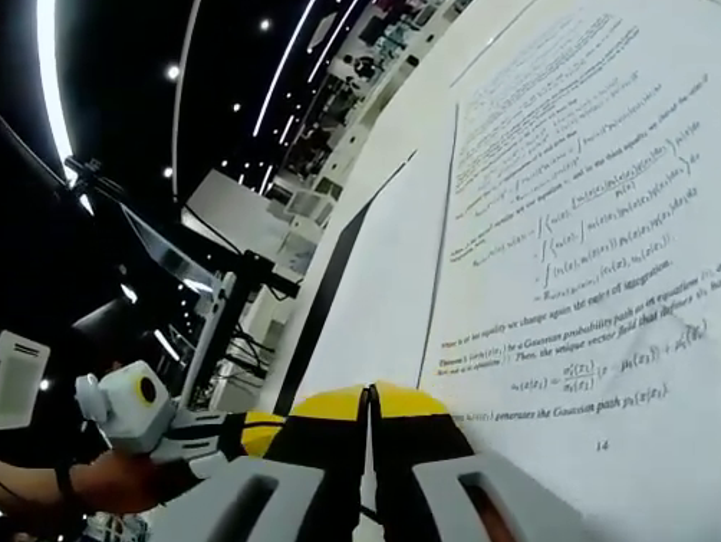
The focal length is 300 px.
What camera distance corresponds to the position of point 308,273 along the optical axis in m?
0.608

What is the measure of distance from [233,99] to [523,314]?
202.82 inches

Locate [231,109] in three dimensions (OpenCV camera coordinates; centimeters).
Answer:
(-210.9, -259.1, 412.0)

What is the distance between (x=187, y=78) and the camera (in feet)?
8.042

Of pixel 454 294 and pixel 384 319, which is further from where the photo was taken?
pixel 384 319

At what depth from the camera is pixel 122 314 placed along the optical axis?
4.439 ft

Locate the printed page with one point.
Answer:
(595,235)

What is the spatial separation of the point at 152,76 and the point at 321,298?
3.361 m

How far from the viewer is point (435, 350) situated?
11.7 centimetres

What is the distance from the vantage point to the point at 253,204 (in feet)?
14.621

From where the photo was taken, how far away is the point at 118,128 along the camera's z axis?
2.111 metres

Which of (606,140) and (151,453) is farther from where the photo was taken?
(151,453)

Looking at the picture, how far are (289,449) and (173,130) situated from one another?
396.9 centimetres

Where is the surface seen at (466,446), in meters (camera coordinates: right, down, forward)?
(0.028, 0.047, 0.068)

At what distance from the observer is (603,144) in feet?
0.235

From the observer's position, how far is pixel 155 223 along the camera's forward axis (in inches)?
17.99

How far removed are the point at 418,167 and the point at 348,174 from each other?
2651mm

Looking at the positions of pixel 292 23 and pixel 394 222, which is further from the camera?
pixel 292 23
